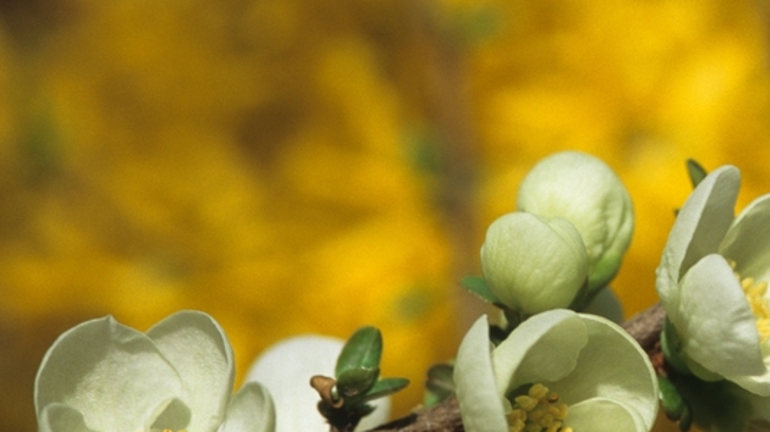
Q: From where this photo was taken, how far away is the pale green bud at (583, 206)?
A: around 0.218 metres
